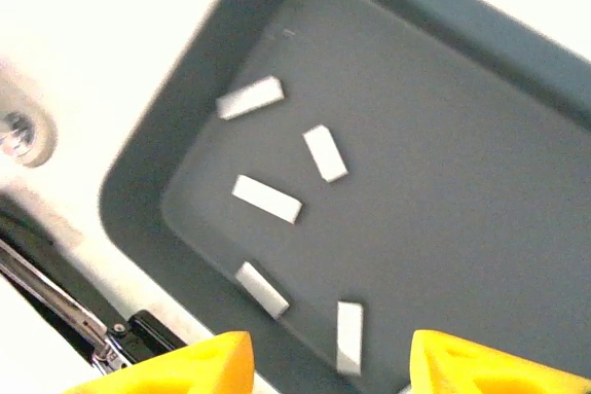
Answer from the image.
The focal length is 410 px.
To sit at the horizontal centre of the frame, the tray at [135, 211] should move right.
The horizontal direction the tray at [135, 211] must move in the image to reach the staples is right.
